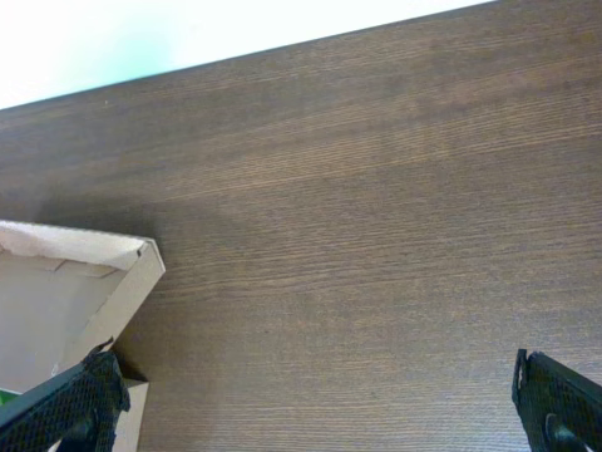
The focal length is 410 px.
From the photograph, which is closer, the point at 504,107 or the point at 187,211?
the point at 504,107

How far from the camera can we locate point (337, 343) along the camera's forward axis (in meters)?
0.353

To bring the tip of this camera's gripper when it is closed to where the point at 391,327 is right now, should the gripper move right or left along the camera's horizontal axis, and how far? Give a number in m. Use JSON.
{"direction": "right", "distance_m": 0.073}

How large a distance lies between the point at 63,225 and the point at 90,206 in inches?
1.52

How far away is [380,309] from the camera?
0.349 meters

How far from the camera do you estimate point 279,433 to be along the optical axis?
0.351m

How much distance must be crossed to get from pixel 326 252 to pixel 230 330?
115mm

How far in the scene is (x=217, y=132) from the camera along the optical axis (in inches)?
16.71

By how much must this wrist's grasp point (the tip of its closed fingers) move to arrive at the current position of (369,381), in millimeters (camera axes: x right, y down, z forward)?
(53, 96, 245)

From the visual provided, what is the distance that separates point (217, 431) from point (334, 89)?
1.102ft

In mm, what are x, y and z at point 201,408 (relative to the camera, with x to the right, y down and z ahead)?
(-90, 165, 372)

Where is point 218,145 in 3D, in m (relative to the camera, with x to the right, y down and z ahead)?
(-0.083, -0.083, 0.421)

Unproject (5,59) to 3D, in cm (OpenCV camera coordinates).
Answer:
(-29.6, -16.7, 42.1)

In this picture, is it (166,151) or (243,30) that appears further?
(166,151)

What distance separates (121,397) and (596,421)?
98 millimetres

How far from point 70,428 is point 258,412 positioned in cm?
30.7

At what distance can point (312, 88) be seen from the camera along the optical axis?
0.406 m

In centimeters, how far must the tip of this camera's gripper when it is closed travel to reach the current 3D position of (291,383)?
28.1

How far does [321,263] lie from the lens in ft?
1.213

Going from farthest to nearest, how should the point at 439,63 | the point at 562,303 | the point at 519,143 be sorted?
the point at 439,63 > the point at 519,143 > the point at 562,303

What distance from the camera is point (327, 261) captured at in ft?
1.209

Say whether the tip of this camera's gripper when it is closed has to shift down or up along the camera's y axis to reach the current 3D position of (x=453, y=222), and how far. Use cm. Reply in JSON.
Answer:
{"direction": "up", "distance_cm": 3.7}

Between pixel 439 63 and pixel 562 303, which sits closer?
pixel 562 303

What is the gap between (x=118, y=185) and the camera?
443 mm

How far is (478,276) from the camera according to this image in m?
0.333

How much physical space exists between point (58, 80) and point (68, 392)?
0.486m

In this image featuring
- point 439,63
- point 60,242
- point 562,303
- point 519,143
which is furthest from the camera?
point 60,242
